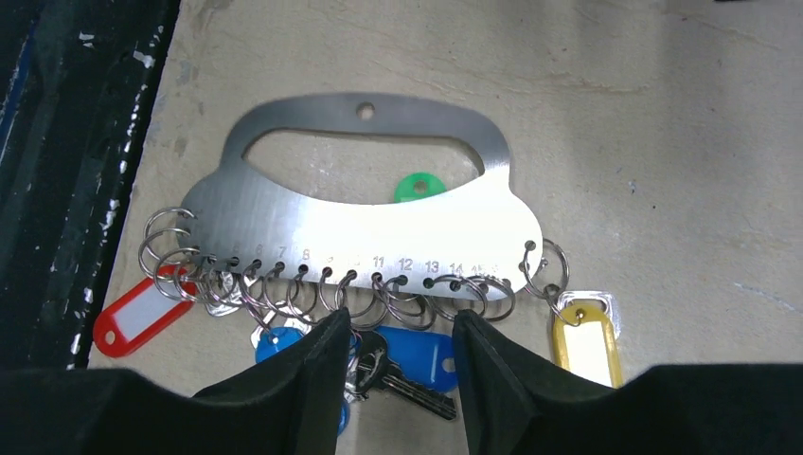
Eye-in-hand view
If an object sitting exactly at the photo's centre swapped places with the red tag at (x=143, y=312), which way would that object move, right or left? left
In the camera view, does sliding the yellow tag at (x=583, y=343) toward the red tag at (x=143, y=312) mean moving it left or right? left
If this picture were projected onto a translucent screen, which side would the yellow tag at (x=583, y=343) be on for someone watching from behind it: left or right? left
